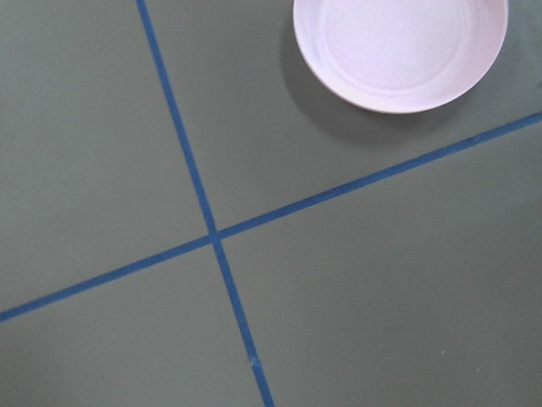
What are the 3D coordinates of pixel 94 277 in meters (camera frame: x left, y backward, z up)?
(0.194, -0.433, -0.079)

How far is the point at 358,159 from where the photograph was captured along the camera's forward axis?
0.432m

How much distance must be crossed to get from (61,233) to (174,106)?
191 millimetres

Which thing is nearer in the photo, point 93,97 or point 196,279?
point 196,279

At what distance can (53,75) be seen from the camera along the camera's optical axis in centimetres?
46.5

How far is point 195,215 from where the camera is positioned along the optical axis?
1.428 ft

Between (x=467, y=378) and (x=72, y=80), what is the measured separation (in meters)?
0.546

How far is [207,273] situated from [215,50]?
0.835 ft

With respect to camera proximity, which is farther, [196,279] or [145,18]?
[145,18]

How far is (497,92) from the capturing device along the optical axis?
43.1 cm

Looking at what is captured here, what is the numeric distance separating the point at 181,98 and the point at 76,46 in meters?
0.146

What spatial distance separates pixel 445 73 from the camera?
429 mm

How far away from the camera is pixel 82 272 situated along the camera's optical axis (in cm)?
43.5

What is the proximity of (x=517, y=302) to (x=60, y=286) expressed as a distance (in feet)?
1.601

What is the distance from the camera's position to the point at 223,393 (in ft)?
1.353

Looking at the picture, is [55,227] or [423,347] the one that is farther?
[55,227]

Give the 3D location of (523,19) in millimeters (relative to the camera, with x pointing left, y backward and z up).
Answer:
(-283, -438, 208)

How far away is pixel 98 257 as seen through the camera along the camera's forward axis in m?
0.436

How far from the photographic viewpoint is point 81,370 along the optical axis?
42.3 cm

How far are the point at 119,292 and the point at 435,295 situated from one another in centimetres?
33.8

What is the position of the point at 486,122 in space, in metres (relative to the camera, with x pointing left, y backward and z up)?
(-0.234, -0.428, 0.090)
